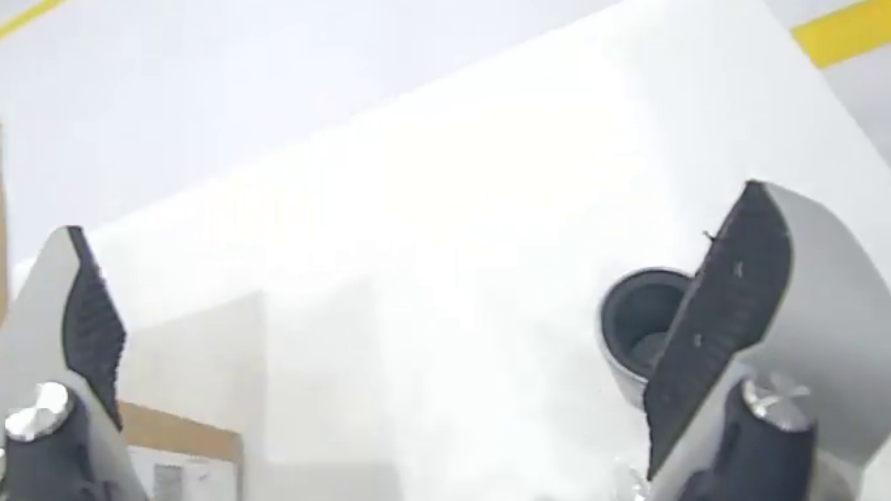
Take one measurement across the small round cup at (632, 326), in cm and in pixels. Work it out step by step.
Physical size ≈ 4.8 cm
Edges: (615, 375), (654, 268)
Size in pixels = √((654 − 615)² + (375 − 268)²) = 114 px
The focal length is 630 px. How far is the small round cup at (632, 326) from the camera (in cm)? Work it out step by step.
Depth = focal length × physical size / size in pixels = 630 × 4.8 / 114 = 26.5 cm
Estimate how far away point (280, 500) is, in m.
0.358
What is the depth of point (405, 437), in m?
0.346
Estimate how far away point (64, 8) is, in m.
2.447
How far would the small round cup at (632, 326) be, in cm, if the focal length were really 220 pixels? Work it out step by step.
Depth = focal length × physical size / size in pixels = 220 × 4.8 / 114 = 9.3 cm
